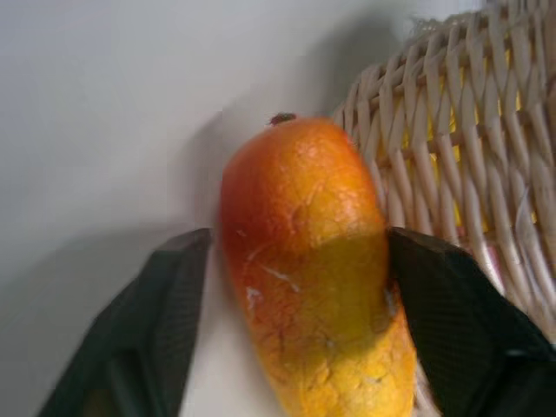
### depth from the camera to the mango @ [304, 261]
around 8.4 cm

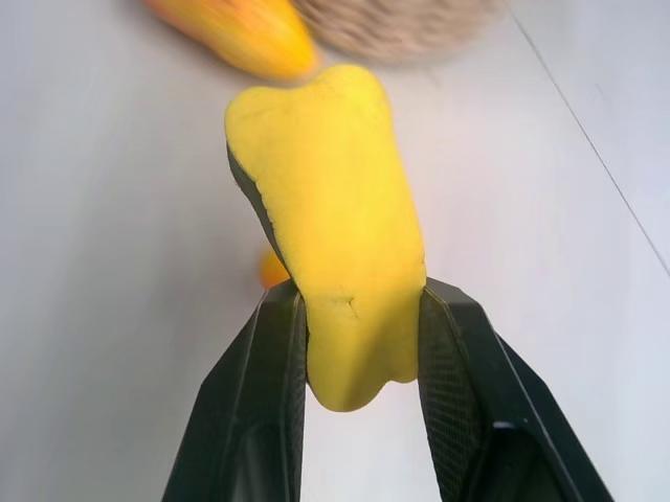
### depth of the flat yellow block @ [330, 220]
around 8.3 cm

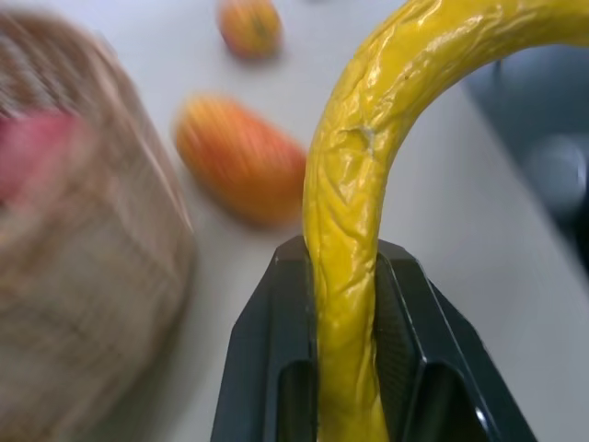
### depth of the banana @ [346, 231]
around 7.5 cm

